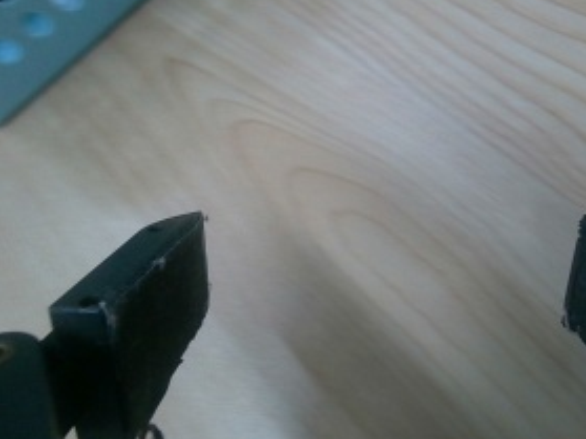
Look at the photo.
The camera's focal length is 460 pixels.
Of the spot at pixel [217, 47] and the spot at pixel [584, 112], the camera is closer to the spot at pixel [584, 112].
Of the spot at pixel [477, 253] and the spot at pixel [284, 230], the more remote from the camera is the spot at pixel [284, 230].
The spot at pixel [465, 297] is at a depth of 11.7 cm.
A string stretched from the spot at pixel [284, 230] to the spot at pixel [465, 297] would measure 5.6 cm.
